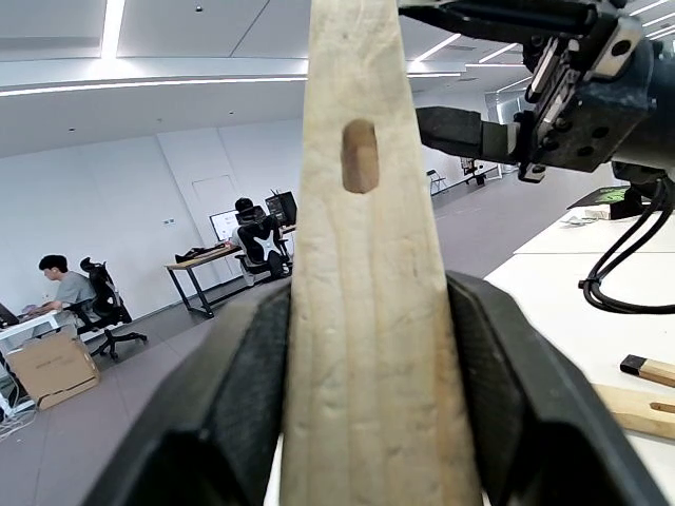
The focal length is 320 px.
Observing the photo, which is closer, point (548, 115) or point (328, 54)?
point (328, 54)

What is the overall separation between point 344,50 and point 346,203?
0.055 m

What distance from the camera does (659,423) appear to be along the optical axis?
0.274m

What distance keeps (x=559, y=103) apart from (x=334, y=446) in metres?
0.172

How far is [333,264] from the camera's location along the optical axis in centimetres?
8.3

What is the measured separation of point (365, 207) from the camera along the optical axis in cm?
8.8

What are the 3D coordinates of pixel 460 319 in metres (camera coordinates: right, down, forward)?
(0.025, 0.011, 0.073)

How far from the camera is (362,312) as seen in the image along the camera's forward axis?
0.079m

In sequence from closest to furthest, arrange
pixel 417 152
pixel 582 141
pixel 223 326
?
pixel 223 326 → pixel 417 152 → pixel 582 141

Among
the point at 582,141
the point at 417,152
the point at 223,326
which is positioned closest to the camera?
the point at 223,326

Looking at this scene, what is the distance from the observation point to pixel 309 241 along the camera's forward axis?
86mm

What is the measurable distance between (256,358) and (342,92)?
0.082 m

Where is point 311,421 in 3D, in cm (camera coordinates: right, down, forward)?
(-0.8, 3.3, 7.0)

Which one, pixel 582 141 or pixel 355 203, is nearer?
pixel 355 203

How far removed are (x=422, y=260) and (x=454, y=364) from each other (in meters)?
0.026

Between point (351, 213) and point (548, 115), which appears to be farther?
point (548, 115)

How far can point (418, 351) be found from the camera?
0.243 ft

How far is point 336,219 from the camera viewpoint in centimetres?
8.7

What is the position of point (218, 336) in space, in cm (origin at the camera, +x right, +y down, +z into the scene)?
(-2.6, 1.3, 6.3)

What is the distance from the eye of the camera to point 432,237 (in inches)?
3.34

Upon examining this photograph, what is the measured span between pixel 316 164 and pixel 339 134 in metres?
0.012

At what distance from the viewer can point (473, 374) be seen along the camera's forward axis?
66 millimetres

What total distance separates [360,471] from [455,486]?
19 millimetres
